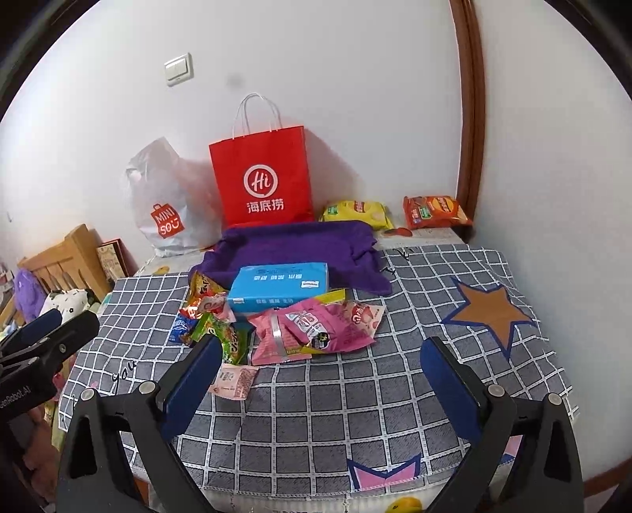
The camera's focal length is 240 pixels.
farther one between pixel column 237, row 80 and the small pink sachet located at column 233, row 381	pixel column 237, row 80
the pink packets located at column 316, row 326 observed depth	0.289 metres
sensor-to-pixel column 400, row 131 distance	0.564 metres
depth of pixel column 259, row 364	0.317 metres
